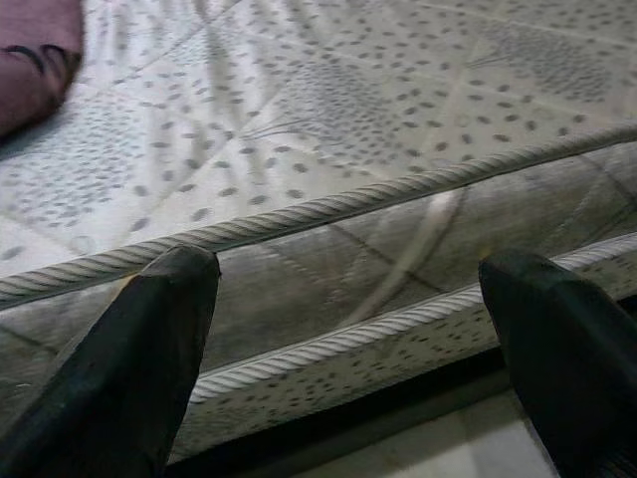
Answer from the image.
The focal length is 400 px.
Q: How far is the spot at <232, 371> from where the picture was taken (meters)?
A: Around 0.207 m.
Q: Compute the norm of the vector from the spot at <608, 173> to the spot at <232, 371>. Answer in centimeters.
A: Around 23.5 cm.
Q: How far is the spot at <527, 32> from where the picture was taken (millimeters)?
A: Around 307 mm.
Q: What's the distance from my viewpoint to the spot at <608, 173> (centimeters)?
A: Around 22.9 cm.
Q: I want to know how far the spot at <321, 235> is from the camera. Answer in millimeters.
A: Around 193 mm.
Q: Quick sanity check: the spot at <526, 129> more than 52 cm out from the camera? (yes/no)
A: No.
